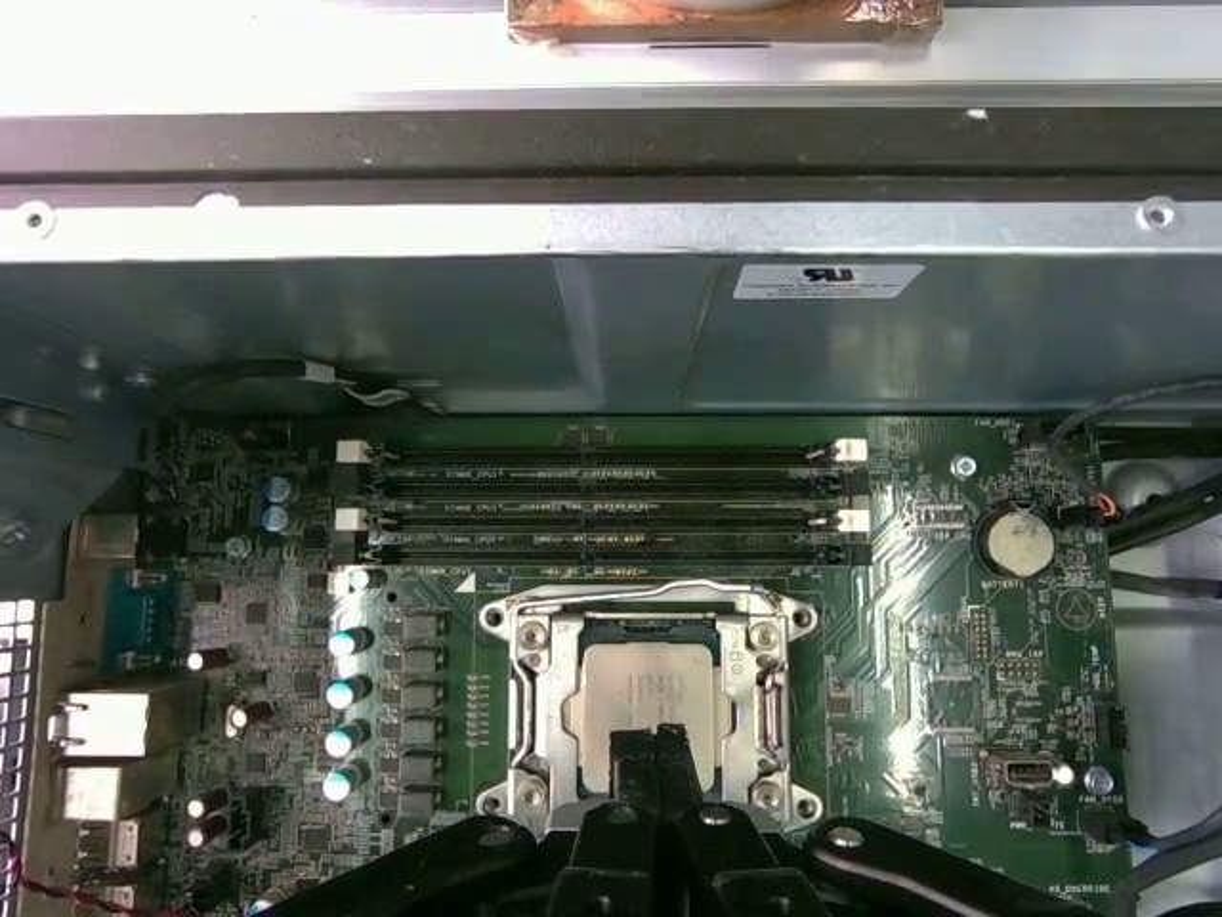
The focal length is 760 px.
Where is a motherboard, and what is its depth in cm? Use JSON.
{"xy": [346, 577], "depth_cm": 23.2}
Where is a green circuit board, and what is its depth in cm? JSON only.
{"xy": [940, 663], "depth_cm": 22.9}
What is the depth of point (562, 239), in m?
0.09
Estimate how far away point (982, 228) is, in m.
0.09
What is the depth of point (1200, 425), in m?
0.25
